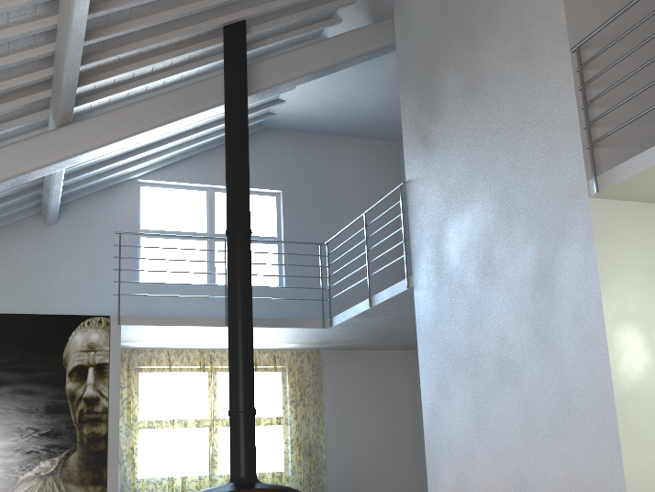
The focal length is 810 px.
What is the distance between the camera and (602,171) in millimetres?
5407

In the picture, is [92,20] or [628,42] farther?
[92,20]

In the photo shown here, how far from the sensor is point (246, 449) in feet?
22.5

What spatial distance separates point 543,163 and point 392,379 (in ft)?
21.1

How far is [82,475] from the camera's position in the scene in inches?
330

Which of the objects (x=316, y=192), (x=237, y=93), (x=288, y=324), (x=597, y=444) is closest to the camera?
(x=597, y=444)

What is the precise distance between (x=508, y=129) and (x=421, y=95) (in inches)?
64.3

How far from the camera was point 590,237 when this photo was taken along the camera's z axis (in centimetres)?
527

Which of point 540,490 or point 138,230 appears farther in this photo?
point 138,230

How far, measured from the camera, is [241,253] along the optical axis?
7318mm

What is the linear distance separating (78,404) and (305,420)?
837 centimetres

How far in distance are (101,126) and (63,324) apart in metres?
2.29

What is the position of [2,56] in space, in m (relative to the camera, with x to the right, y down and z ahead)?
(-2.56, -1.49, 6.48)

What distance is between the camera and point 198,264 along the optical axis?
1128 cm

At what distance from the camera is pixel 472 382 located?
6.55 metres

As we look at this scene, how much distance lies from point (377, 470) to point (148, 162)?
17.2ft

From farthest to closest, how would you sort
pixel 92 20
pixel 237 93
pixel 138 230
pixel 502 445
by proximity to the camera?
pixel 138 230 → pixel 237 93 → pixel 92 20 → pixel 502 445

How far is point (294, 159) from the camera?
12086 millimetres

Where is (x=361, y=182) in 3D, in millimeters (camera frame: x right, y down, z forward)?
(524, -967, 12381)

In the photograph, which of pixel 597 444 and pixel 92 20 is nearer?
pixel 597 444

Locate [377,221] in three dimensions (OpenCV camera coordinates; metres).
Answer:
(0.76, -0.37, 12.29)

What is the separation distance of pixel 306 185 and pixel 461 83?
208 inches

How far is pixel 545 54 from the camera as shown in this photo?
5.86m
